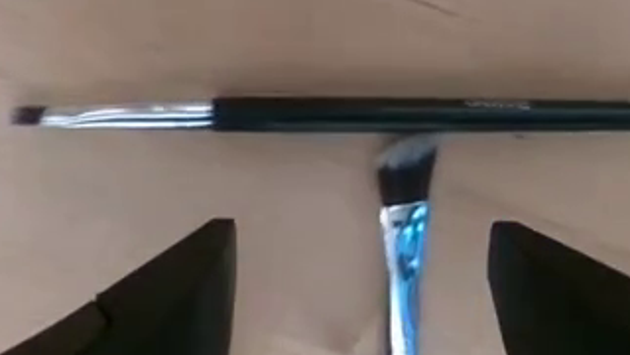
### How far into the scene is the longer brush at (x=473, y=113), counting from the camera?
about 4.5 in

### How far into the scene is the thin dark-handled paintbrush at (x=400, y=290), counting from the camera?
about 5.2 in

### How far into the scene is point (x=87, y=206), counting from the camera?
about 5.0 in

### How far into the scene is point (x=142, y=306), counting from the camera?
about 2.9 in

### How far into the scene is point (x=457, y=32), counting from the camera?
about 4.3 in

### How far into the scene is point (x=378, y=354), counting from the camera?
about 5.7 in

### camera to point (x=227, y=302) distance pls
about 3.9 in

### Find the real distance, not the image one, between the longer brush at (x=473, y=113) and the thin dark-handled paintbrush at (x=400, y=290).
about 1.6 in

